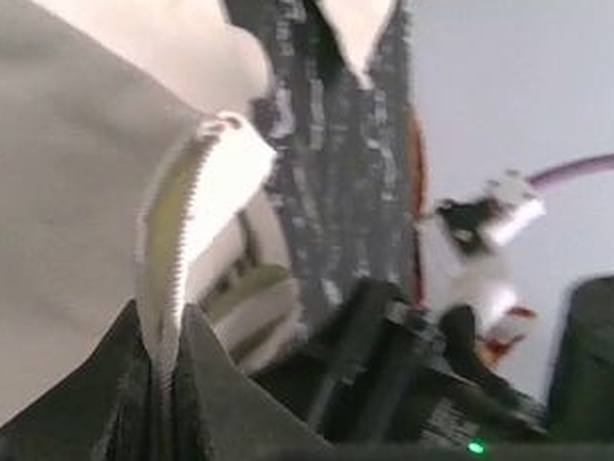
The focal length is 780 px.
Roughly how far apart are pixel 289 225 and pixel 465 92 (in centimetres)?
36.8

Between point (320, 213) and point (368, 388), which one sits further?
point (320, 213)

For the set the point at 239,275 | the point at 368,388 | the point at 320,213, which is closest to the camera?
the point at 368,388

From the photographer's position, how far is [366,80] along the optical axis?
2.173ft

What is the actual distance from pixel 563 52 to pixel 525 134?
0.273ft

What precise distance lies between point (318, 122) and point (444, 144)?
0.280 m

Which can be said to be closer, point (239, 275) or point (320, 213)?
point (239, 275)

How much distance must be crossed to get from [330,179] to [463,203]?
0.693 feet

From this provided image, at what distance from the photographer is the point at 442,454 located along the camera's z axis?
0.117 feet

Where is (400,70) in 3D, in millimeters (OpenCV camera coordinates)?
(83, -147, 740)

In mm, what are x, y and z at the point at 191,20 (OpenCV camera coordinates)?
(-58, -106, 389)

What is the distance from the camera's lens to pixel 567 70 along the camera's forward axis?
782mm

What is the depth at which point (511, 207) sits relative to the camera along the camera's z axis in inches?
14.66

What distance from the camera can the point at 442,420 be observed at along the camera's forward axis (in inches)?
13.48

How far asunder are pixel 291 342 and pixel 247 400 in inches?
16.53

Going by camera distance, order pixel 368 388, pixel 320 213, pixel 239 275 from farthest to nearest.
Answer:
pixel 320 213 > pixel 239 275 > pixel 368 388

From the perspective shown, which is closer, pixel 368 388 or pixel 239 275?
pixel 368 388

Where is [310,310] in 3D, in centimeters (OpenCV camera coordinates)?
(0.1, 5.5, 54.6)

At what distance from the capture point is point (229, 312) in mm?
405

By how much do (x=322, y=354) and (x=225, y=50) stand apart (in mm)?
174

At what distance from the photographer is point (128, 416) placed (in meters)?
0.089

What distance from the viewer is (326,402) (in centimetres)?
34.3

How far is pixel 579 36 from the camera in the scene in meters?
0.782
